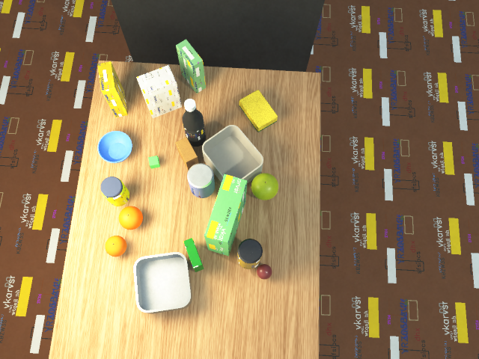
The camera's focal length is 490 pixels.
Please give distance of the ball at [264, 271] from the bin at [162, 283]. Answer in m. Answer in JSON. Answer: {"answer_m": 0.3}
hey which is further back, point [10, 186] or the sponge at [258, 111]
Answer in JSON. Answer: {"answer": "point [10, 186]"}
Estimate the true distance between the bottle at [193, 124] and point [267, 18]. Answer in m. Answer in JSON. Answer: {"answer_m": 0.6}
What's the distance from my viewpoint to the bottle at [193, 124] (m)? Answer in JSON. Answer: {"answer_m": 1.4}
